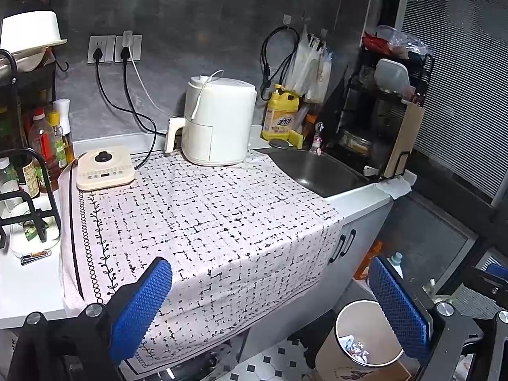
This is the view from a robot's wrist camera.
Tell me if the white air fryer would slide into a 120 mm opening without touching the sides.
no
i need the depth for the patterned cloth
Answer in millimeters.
507 mm
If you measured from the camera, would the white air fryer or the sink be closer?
the white air fryer
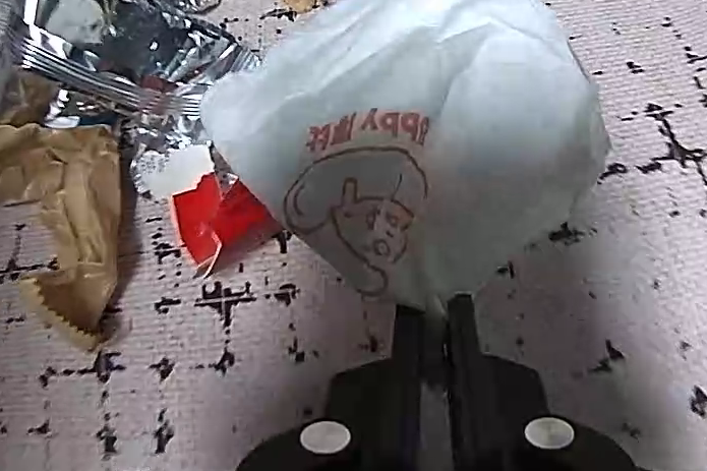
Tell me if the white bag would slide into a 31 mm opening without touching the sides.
no
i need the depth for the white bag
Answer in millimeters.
124 mm
